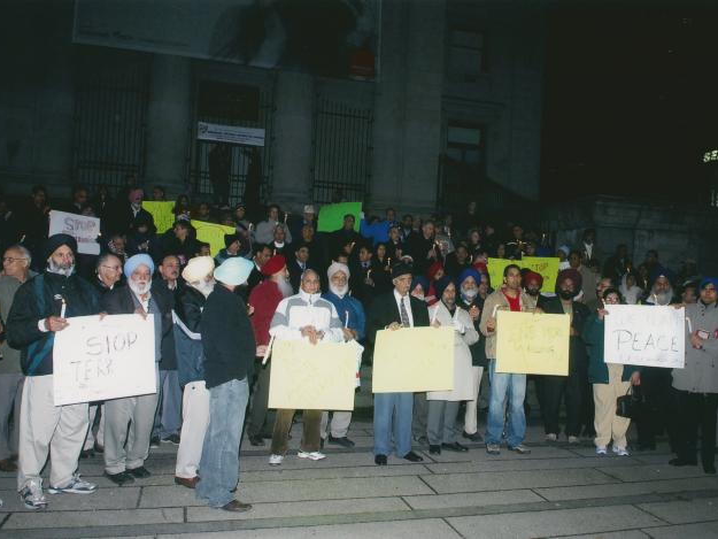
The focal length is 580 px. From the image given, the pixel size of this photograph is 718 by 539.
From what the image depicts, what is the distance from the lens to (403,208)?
19.5 metres

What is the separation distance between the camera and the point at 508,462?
22.3 feet

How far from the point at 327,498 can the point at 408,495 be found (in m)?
0.77

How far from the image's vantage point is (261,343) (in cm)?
724

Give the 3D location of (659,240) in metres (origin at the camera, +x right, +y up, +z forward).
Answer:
(6.98, 0.67, 13.39)

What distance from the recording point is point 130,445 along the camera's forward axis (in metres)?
6.04

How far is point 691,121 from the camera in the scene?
24.0 meters

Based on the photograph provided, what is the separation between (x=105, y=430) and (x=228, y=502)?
1.52m

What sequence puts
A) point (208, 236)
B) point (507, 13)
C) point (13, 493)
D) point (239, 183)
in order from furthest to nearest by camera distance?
point (507, 13), point (239, 183), point (208, 236), point (13, 493)

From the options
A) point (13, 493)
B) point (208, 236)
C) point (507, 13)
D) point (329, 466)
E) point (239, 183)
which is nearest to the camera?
point (13, 493)

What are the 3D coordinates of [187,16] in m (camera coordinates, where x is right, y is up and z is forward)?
(-4.46, 6.59, 15.33)

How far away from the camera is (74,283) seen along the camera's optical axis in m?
5.23

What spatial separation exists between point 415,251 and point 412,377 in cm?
542

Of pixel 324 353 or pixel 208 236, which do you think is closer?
pixel 324 353

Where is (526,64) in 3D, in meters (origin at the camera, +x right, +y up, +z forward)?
(7.00, 8.53, 24.21)

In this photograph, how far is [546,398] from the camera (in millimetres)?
7835

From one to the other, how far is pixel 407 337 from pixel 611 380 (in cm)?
291

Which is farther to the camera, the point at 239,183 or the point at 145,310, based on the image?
the point at 239,183

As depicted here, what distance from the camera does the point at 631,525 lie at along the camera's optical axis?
202 inches

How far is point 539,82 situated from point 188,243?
64.1ft

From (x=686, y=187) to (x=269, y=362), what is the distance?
74.3 ft

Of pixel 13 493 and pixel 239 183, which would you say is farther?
pixel 239 183

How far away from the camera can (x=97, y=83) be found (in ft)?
58.9
